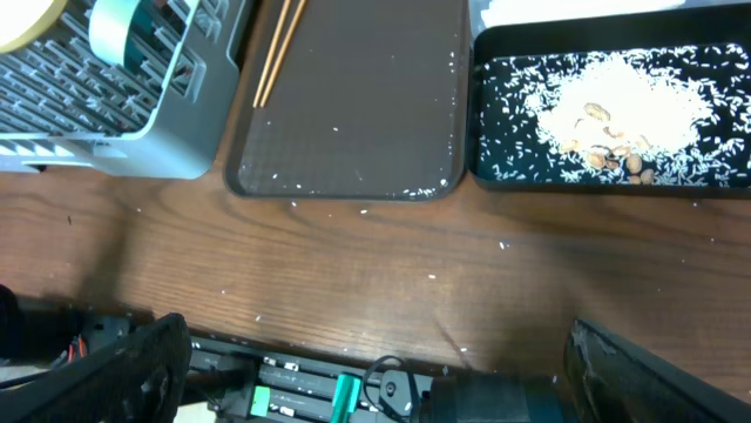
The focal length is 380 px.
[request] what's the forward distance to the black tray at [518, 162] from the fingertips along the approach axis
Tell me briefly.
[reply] 30.3cm or so.
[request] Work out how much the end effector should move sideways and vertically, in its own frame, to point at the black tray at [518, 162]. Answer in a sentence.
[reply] It's 14.7cm right and 4.6cm down.
